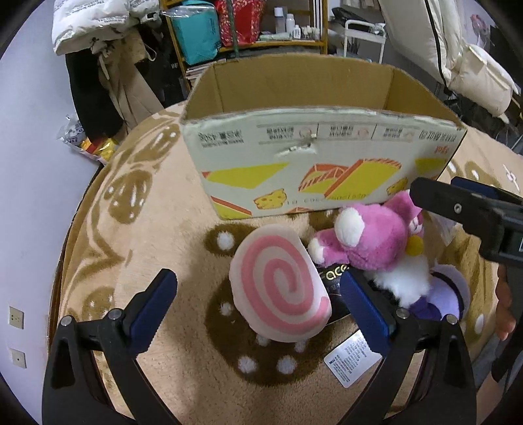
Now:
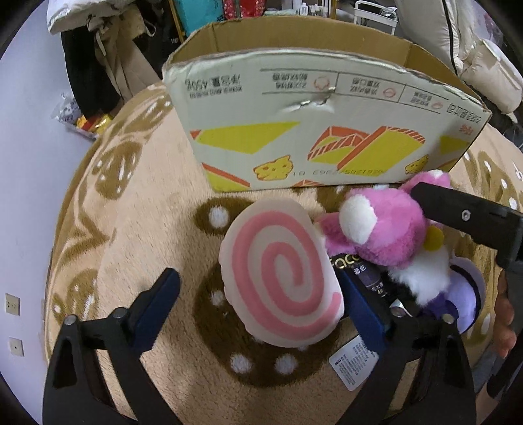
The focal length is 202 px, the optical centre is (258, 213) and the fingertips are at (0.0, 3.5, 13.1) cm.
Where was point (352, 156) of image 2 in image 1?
[336, 185]
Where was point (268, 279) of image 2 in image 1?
[269, 287]
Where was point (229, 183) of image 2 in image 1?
[234, 212]
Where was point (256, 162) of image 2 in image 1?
[256, 195]
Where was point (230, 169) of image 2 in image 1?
[234, 201]
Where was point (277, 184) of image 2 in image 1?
[274, 211]
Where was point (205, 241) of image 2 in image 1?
[214, 261]
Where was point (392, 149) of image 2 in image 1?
[372, 176]
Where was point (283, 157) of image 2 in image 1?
[278, 190]
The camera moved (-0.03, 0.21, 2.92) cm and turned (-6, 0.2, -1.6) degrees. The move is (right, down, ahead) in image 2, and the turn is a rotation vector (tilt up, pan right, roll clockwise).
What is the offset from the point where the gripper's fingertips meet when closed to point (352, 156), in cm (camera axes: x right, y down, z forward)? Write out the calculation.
In image 1: (336, 185)
Lens distortion: too large to triangulate
Depth ≈ 12.7 cm
Right of the camera ≈ 6.6 cm
Down from the camera ≈ -4.0 cm
From the fingertips = (right, down, depth) - fingertips = (6.6, -4.0, 12.7) - (0.0, 3.5, 13.1) = (6.6, -7.5, -0.4) cm
Is that point where the fingertips would close? no
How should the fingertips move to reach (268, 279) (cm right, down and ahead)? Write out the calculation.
In image 1: (269, 287)
Lens distortion: too large to triangulate
Depth ≈ 8.7 cm
Right of the camera = (x - centre x) * depth / focal length = (268 - 258) * 8.7 / 202 = 0.4 cm
Down from the camera = (y - centre y) * depth / focal length = (279 - 213) * 8.7 / 202 = 2.8 cm
From the fingertips = (right, down, depth) - fingertips = (0.4, 2.8, 8.7) - (0.0, 3.5, 13.1) = (0.4, -0.7, -4.4) cm
Is that point where the fingertips would close? maybe
